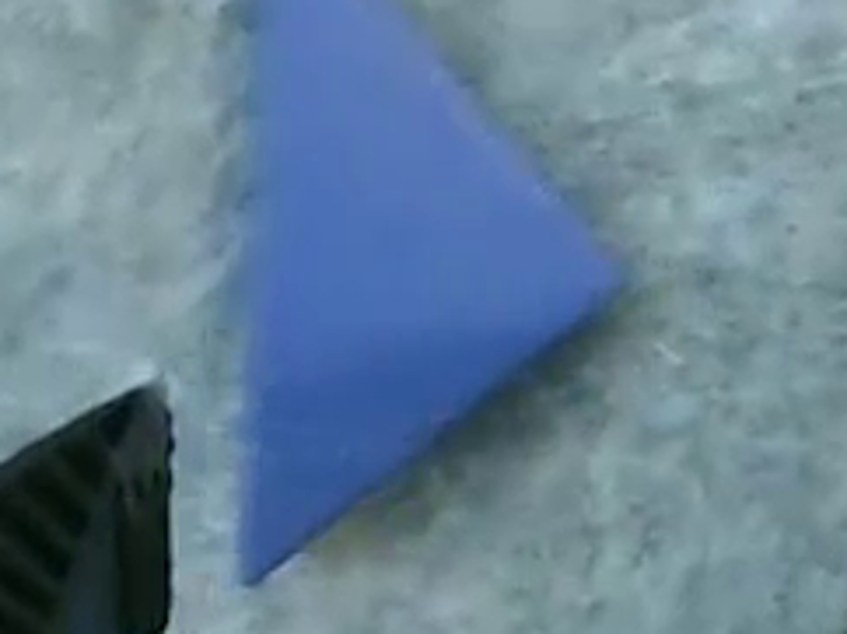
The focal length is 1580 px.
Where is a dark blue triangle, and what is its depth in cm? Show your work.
Location: (386, 246)
Opposite edges: (245, 241), (598, 243)
Apparent span = √((598 − 245)² + (243 − 241)²) = 353 px
Real span ≈ 3.2 cm
Depth = focal length × real span ÷ apparent span = 1580 × 3.2 ÷ 353 = 14.3 cm
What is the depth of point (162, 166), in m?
0.152
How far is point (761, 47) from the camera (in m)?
0.136
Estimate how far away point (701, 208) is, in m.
0.143
